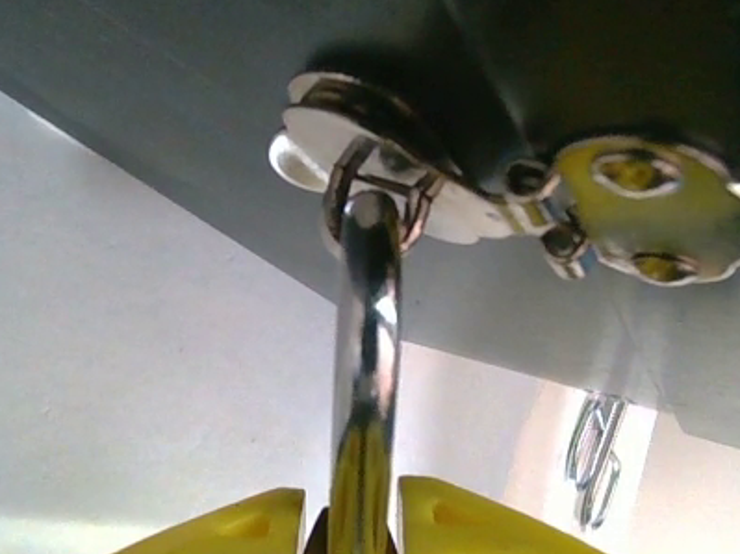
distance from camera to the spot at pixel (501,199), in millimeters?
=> 68
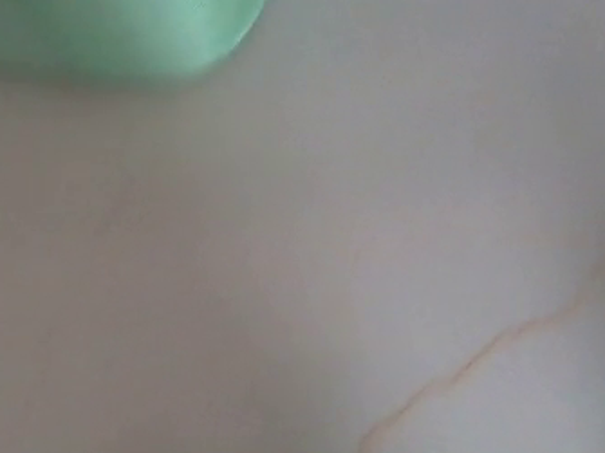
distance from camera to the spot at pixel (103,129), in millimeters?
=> 201
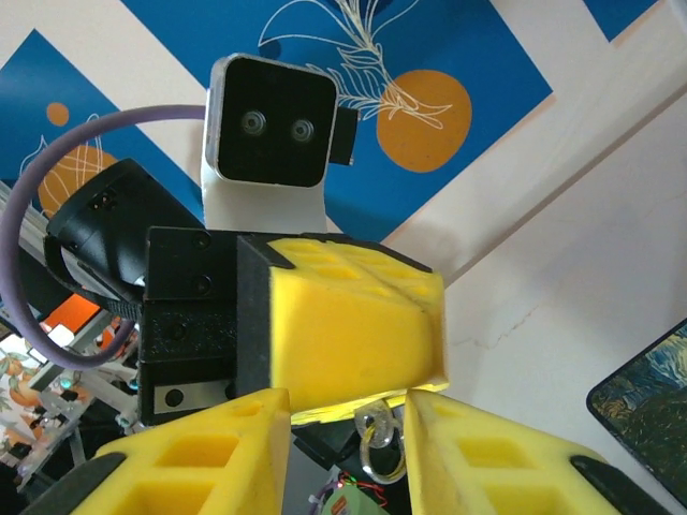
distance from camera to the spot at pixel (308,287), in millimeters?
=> 94
